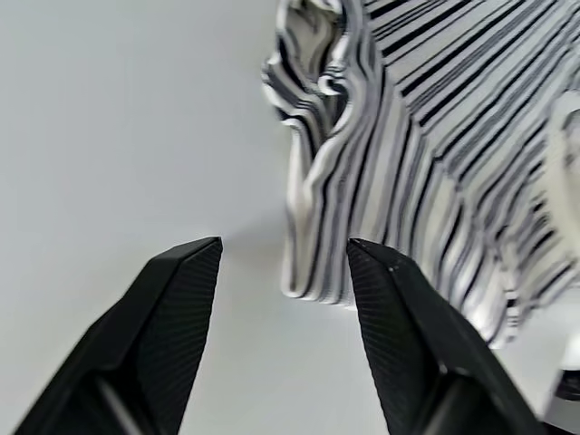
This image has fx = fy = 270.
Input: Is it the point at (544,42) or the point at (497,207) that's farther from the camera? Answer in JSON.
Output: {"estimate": "point at (544,42)"}
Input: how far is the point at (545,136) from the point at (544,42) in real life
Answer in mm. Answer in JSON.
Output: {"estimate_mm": 74}
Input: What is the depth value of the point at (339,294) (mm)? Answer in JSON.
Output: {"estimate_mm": 117}
